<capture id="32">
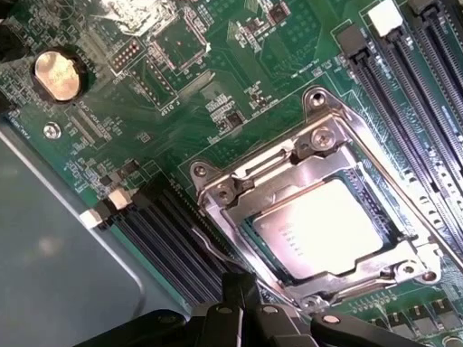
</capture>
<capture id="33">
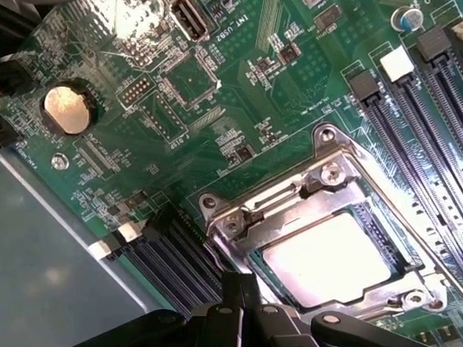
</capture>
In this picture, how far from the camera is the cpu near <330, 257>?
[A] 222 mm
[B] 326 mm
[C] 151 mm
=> C
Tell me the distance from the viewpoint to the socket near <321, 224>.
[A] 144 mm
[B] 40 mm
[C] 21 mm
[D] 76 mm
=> A
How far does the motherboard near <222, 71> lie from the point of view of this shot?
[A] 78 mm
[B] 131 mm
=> B
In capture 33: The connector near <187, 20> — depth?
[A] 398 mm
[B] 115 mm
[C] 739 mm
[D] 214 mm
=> B
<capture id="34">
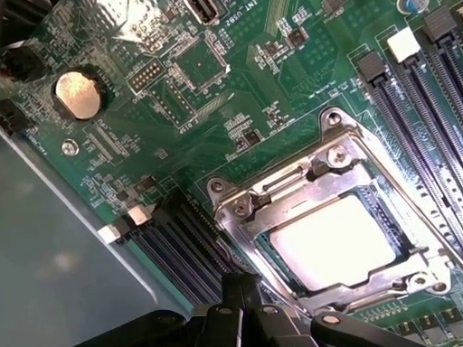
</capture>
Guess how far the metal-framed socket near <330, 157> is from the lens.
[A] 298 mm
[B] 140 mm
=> B
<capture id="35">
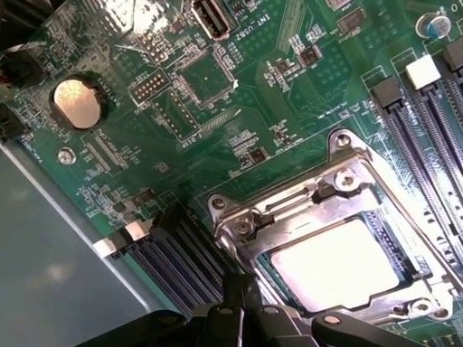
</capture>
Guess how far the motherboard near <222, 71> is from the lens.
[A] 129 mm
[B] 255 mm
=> A
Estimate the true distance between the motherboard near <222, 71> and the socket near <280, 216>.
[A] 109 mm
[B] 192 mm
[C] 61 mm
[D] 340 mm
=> C
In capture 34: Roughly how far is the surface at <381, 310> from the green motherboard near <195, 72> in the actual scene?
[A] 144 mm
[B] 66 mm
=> A
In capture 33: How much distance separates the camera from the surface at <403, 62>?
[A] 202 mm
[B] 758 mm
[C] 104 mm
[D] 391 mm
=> C
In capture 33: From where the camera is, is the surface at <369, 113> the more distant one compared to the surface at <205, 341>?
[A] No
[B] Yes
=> B
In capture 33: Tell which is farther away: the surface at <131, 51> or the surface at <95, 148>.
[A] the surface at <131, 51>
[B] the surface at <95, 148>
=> B
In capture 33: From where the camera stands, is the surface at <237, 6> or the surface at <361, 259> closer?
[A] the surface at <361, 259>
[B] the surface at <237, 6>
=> B
